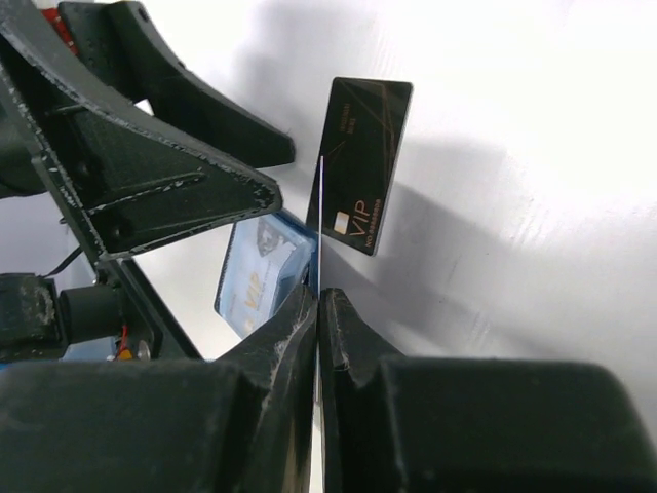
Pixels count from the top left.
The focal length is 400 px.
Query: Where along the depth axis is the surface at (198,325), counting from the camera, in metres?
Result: Around 0.339 m
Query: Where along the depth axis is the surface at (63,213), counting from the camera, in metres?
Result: Around 0.155 m
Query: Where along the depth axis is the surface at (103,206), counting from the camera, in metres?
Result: Around 0.160 m
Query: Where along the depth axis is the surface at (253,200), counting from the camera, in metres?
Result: Around 0.173 m
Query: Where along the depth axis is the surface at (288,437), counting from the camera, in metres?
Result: Around 0.056 m
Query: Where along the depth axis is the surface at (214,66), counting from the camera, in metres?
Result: Around 0.293 m
